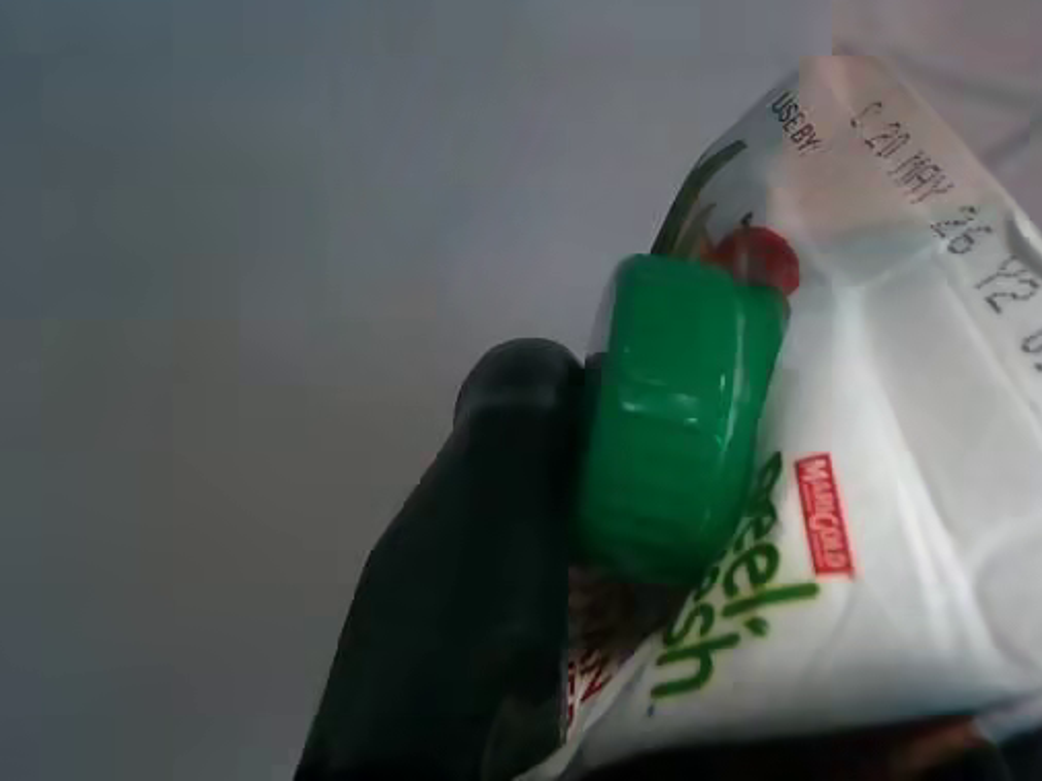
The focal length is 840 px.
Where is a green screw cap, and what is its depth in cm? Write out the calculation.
Position in the image: (695, 332)
Endpoints: (644, 580), (707, 267)
Apparent size = √((707 − 644)² + (580 − 267)²) = 319 px
True size ≈ 2.6 cm
Distance = focal length × true size ÷ apparent size = 840 × 2.6 ÷ 319 = 6.8 cm
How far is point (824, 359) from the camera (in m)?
0.066
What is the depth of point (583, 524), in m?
0.068
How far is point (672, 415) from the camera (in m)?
0.064
